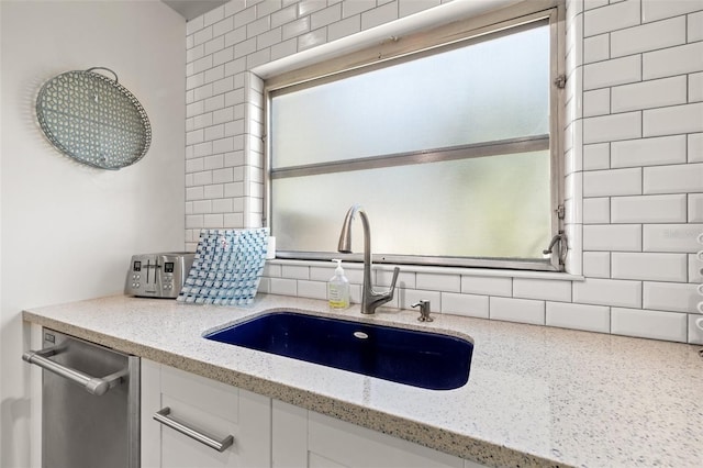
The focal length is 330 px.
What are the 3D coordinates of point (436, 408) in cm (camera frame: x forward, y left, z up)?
(52, -13, -28)

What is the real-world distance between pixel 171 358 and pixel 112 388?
29cm

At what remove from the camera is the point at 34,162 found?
3.81 feet

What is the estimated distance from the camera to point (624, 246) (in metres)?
0.87

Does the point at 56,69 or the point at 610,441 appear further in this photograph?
the point at 56,69

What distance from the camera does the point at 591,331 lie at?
0.90 meters

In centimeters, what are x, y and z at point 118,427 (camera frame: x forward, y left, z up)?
(88, 63, -52)

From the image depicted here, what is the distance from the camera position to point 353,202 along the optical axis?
1424 millimetres

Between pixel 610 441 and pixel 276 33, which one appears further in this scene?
pixel 276 33

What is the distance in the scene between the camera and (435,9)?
1.11 meters

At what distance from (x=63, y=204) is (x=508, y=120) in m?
1.66

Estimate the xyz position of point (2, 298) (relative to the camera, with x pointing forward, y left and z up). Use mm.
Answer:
(1084, 1159, -214)

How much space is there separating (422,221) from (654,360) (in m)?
0.75

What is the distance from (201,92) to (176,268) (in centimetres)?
93

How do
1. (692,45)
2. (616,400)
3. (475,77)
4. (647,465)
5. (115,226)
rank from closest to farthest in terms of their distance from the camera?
(647,465)
(616,400)
(692,45)
(475,77)
(115,226)

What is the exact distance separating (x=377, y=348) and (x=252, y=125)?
1162 millimetres

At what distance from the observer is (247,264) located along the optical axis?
1.28 metres

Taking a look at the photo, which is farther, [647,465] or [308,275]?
[308,275]

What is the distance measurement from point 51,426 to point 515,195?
1718 mm

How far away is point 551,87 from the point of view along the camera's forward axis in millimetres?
1043

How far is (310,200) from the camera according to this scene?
1534mm

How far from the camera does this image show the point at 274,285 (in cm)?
145

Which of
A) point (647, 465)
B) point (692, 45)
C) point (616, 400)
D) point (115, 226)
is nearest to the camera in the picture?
point (647, 465)
